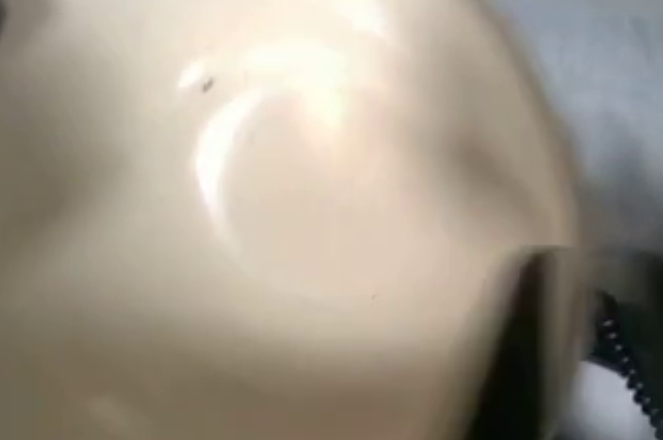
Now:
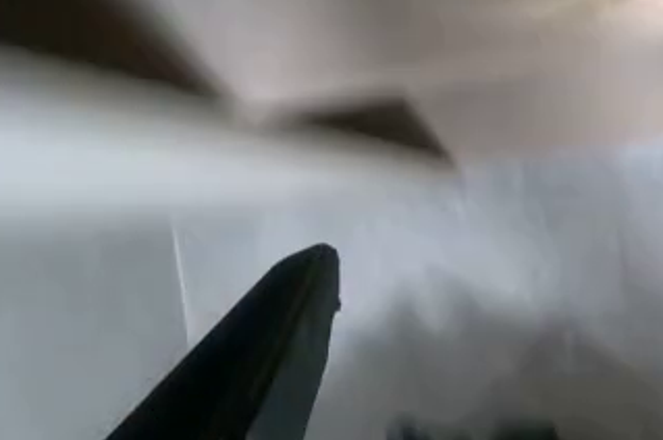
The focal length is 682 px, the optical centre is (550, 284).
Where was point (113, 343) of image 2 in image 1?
hidden
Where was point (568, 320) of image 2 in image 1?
out of view
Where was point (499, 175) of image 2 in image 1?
out of view
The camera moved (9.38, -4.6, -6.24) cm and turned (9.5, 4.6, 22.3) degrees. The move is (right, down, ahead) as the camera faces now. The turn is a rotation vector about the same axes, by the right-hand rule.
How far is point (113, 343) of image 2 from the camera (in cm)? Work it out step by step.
Match in image 1: hidden, so can't triangulate
Depth: about 76.5 cm
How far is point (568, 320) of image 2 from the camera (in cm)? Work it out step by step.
Match in image 1: out of view, so can't triangulate
Depth: about 77.2 cm
